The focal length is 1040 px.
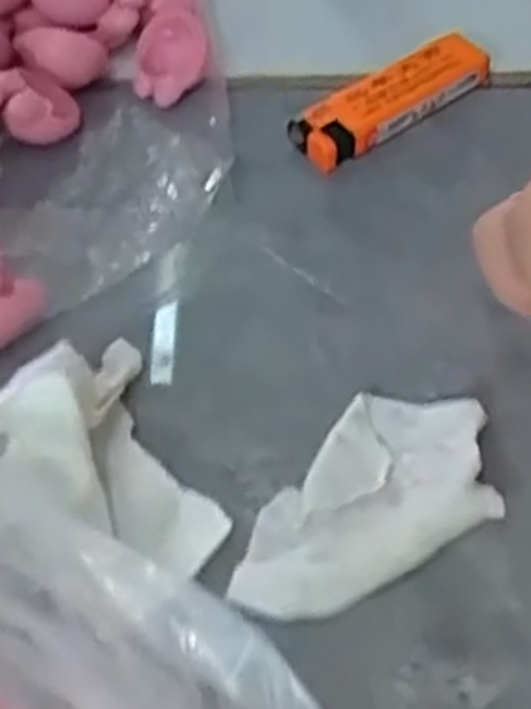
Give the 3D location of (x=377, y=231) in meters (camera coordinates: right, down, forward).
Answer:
(0.037, -0.041, 0.342)

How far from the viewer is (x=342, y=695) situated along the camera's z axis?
0.259 metres

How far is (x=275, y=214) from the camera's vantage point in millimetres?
344

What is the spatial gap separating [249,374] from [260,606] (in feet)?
0.245

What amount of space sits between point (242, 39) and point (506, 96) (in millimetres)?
160

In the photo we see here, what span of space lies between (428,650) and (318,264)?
12.5 centimetres

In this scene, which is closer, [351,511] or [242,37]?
[351,511]

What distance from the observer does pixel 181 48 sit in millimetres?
374

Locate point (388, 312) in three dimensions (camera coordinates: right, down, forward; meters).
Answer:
(0.038, -0.013, 0.323)

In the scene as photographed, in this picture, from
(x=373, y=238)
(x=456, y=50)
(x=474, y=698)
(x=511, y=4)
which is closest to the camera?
(x=474, y=698)

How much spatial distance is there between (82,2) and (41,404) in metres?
0.167

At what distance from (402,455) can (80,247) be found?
0.118 meters

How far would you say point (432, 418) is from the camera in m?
0.297

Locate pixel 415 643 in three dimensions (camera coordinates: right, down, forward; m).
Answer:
(0.037, 0.070, 0.264)

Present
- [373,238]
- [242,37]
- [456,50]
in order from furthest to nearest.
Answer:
[242,37], [456,50], [373,238]

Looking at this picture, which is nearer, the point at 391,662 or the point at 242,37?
the point at 391,662

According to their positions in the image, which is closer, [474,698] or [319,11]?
[474,698]

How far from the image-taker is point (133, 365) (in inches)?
12.08

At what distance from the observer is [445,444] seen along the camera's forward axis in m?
0.291

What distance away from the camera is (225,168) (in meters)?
0.346

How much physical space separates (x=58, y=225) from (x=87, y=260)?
1.9 cm

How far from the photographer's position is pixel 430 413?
29.8 centimetres

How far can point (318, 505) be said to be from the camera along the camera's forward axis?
28.1 cm
